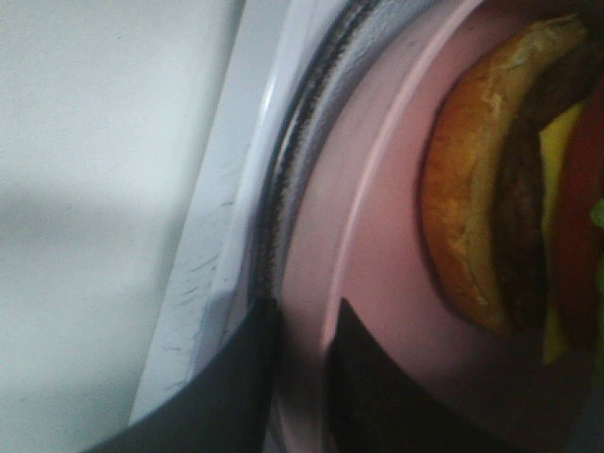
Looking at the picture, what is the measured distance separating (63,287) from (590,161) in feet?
0.529

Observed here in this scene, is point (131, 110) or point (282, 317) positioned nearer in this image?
point (282, 317)

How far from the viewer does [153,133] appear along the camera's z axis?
0.162 m

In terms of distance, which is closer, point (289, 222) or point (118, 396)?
point (289, 222)

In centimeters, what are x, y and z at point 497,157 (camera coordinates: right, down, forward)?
(6.1, -1.6, 14.7)

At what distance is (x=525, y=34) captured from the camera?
156 millimetres

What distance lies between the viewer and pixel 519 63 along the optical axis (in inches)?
6.00

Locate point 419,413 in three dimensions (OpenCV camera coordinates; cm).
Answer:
(1.7, 3.0, 7.0)

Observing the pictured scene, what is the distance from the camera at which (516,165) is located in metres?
0.143

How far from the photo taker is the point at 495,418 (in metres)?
0.191

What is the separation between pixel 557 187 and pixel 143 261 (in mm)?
135

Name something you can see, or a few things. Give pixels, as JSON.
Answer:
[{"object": "pink plate", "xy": [377, 217]}]

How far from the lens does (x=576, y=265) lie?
131mm

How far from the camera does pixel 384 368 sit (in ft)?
0.276

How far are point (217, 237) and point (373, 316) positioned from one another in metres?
0.058

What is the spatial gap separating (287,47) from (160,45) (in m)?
0.056

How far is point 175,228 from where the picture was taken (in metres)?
0.173

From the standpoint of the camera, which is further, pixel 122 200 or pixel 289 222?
pixel 122 200
